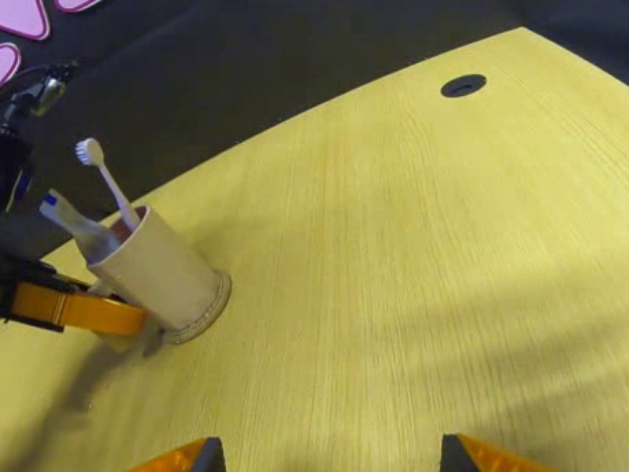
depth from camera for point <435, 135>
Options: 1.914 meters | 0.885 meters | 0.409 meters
0.409 meters
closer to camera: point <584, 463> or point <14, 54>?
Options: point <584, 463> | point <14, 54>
point <584, 463>
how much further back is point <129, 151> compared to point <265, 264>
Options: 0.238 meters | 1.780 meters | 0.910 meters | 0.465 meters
0.238 meters
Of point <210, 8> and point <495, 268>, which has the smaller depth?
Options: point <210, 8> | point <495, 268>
point <495, 268>
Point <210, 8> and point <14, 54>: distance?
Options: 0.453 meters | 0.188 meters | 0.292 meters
0.292 meters
